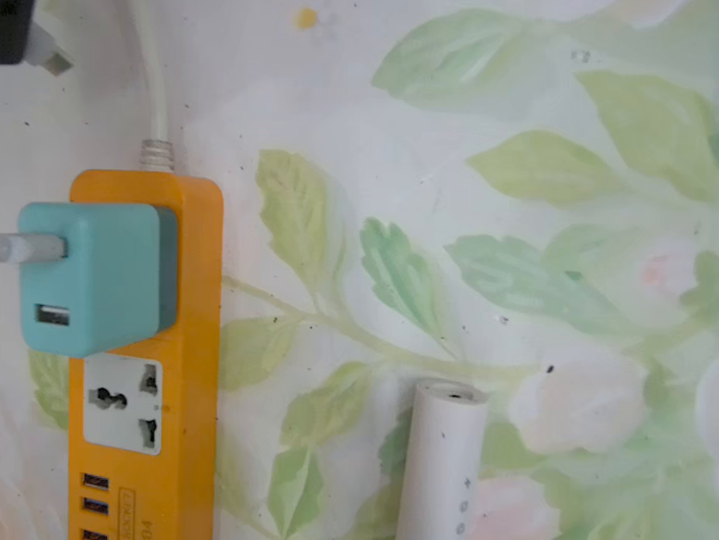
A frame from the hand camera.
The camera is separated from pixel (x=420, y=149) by 7.6 in.
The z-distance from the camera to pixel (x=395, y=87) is 7.6 in.
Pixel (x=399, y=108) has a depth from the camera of 7.6 in.
